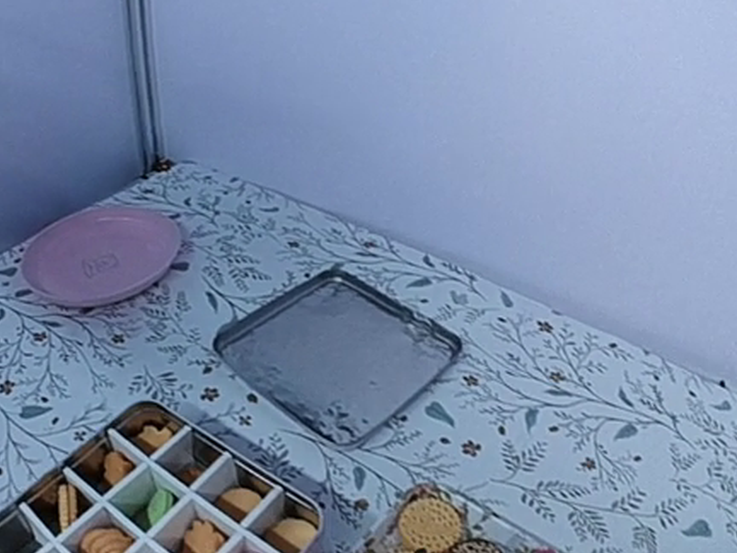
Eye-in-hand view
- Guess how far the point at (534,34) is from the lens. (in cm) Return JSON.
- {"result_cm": 52}
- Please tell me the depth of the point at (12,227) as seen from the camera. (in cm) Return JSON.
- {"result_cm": 72}
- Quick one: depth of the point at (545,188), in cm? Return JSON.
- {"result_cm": 59}
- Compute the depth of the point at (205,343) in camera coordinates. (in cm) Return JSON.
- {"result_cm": 56}
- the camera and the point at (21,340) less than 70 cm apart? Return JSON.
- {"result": true}
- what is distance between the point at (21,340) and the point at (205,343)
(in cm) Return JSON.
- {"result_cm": 20}
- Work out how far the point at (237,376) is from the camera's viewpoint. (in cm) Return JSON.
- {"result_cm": 52}
